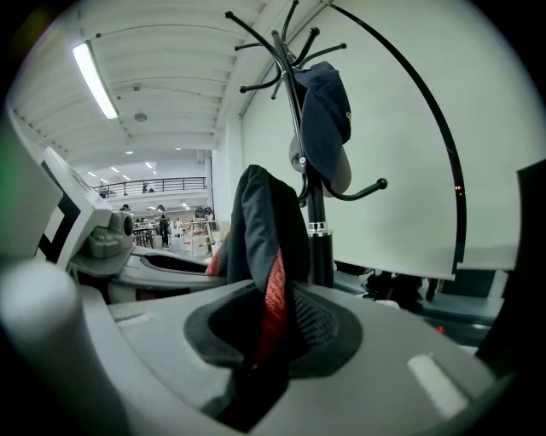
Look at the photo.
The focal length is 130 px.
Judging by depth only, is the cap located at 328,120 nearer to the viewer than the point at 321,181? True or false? True.
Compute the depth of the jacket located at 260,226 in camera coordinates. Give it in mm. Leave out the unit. 104
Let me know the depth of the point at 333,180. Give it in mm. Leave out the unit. 195
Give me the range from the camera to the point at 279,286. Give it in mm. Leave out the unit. 85
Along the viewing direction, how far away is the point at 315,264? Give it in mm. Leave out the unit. 207
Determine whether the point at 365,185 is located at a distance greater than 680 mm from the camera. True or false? False.
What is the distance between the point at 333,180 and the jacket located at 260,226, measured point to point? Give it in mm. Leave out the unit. 155
